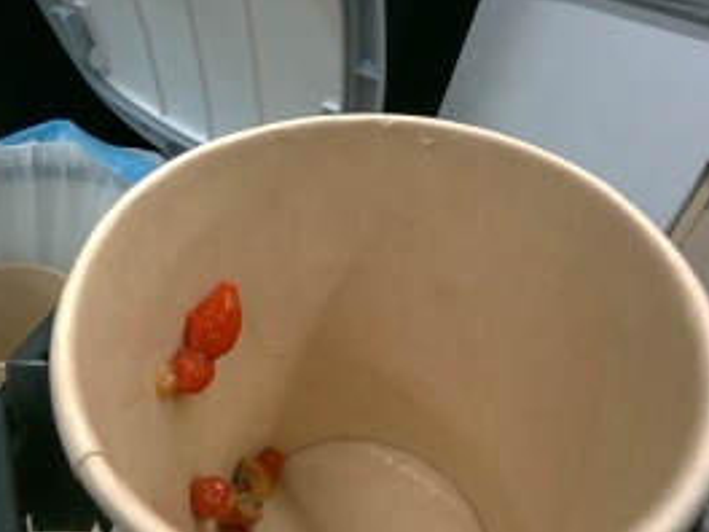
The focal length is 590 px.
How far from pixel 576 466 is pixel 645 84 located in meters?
1.405

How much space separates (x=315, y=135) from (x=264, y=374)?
0.064 metres

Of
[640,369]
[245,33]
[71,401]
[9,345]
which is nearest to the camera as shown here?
[71,401]

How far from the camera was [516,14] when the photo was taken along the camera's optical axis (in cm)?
147.5

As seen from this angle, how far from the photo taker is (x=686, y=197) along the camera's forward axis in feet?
4.271

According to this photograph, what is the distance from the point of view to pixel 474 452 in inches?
5.73

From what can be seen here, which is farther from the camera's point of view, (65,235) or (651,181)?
(651,181)

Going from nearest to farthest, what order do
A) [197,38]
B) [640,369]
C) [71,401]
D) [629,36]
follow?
[71,401] → [640,369] → [197,38] → [629,36]

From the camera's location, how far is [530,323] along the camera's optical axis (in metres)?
0.111

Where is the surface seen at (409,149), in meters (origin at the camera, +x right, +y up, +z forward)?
(0.010, 0.022, 0.111)

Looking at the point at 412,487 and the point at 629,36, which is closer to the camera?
the point at 412,487

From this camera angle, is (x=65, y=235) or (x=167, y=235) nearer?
(x=167, y=235)

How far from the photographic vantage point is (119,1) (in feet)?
0.830

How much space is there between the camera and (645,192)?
1.358 m

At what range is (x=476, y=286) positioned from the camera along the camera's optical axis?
12.3cm

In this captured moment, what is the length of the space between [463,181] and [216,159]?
1.80 inches

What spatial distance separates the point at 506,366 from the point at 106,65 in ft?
0.873

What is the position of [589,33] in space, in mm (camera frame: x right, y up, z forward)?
(525, 525, 1360)

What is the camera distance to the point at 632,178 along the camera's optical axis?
1.372 m

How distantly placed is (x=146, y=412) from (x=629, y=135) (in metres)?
1.451

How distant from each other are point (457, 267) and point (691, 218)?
137.4cm

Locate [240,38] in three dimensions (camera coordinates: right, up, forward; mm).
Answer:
(-45, 89, 222)

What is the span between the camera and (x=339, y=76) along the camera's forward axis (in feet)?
0.659
